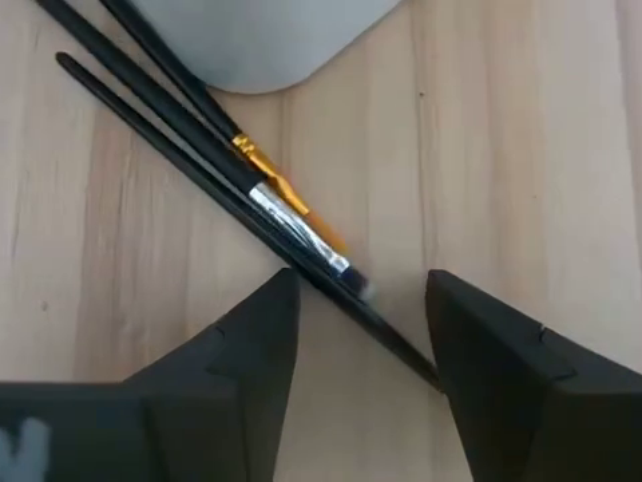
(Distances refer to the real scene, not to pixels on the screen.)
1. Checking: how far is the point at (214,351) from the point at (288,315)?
24 millimetres or so.
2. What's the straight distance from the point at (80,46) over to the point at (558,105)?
About 122 millimetres.
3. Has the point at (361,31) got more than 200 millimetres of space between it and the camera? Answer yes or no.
no
